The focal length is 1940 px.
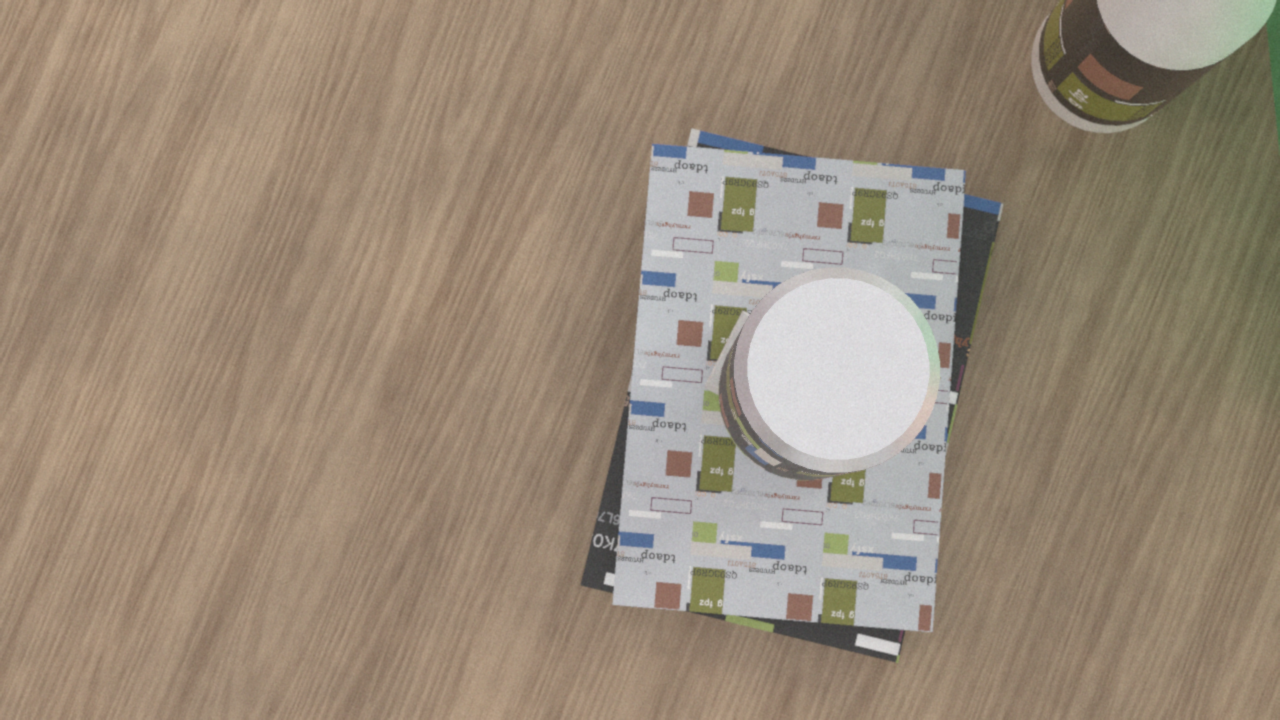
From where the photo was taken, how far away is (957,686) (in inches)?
31.20

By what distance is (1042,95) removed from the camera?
2.661 ft

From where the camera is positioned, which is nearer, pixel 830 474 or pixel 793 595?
pixel 830 474

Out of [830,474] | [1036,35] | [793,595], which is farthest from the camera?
[1036,35]

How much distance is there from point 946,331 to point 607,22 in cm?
19.3

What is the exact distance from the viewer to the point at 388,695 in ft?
2.60

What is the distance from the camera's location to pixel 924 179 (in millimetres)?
776

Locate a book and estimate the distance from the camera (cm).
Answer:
[677, 435], 76.7 cm

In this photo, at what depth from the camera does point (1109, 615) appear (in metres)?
0.80

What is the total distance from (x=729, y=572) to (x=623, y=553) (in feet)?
0.14

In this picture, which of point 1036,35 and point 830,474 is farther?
point 1036,35

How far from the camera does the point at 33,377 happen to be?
80.2 centimetres

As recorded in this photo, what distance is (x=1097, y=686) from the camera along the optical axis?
79.3 centimetres

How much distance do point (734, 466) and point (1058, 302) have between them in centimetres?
15.7

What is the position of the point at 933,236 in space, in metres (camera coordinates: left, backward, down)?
(-0.117, -0.774, -0.049)

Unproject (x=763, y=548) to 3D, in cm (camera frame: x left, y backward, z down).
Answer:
(-4.9, -76.4, 7.4)

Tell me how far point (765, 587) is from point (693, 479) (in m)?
0.05

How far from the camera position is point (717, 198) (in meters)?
0.78
